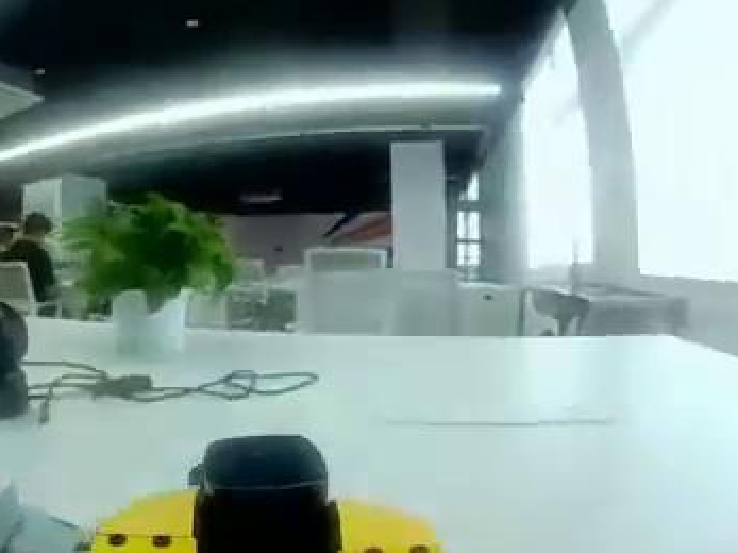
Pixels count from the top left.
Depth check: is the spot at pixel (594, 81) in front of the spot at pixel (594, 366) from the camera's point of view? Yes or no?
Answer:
no
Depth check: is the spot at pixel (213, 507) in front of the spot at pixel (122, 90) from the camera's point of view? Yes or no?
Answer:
yes
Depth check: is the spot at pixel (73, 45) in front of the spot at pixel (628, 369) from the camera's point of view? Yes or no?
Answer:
no
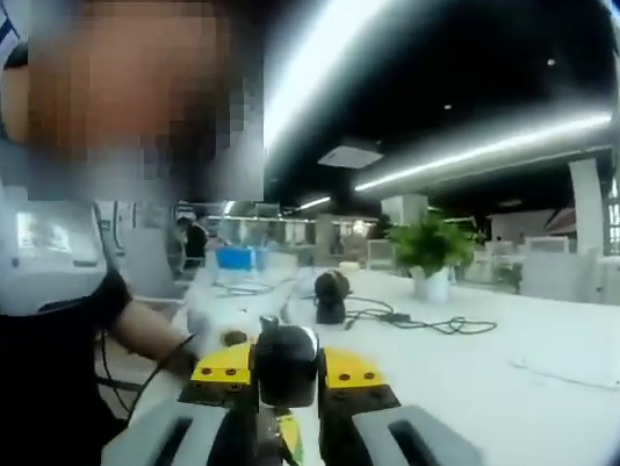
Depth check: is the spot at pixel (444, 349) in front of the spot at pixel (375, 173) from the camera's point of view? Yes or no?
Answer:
yes
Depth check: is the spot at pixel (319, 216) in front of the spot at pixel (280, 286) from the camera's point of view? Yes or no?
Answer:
no
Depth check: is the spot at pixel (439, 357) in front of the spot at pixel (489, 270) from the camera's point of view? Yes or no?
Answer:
yes
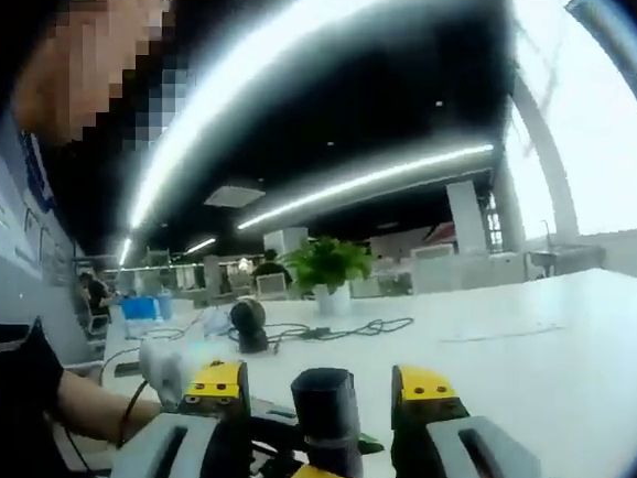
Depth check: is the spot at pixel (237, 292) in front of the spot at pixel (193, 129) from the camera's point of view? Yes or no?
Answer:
no
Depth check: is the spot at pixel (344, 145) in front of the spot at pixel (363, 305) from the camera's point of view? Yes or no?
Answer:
no
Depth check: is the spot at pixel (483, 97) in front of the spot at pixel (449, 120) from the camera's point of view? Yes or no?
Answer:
yes
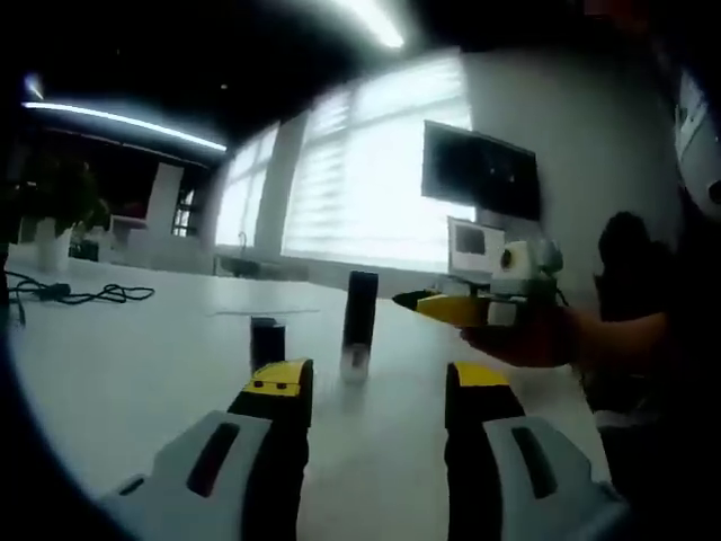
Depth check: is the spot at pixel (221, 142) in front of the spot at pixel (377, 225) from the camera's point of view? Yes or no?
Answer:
no
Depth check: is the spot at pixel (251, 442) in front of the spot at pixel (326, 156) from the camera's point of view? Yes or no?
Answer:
yes
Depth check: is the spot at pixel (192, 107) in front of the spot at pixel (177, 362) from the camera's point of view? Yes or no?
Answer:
no
